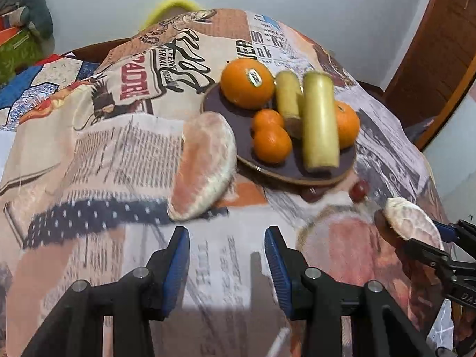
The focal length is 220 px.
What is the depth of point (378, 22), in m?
1.151
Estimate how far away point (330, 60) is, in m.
0.510
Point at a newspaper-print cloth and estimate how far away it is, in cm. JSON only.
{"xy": [79, 200], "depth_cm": 14.2}
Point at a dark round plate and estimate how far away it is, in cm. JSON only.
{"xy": [291, 172], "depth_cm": 20.0}
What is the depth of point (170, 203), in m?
0.156
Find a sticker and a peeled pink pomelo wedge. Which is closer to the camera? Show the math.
Sticker: at (254, 76), depth ≈ 21.5 cm
Peeled pink pomelo wedge: at (207, 164), depth ≈ 16.2 cm
Depths: 16.2 < 21.5
Closer to the camera: peeled pink pomelo wedge
